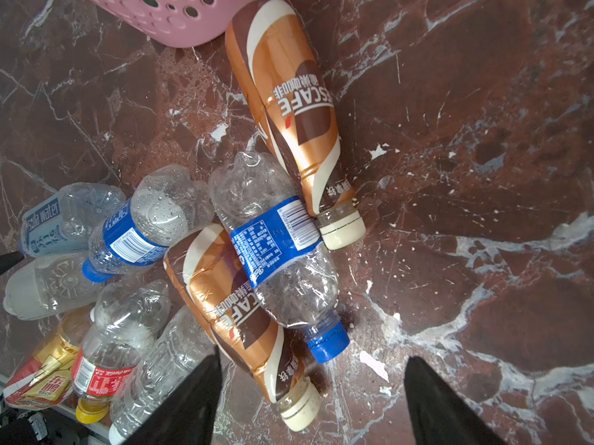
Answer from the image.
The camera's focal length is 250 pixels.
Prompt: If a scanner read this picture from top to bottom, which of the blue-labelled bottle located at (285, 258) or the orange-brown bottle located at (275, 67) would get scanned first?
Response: the orange-brown bottle

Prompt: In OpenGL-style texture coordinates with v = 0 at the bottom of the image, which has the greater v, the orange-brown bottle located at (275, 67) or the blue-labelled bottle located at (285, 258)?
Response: the orange-brown bottle

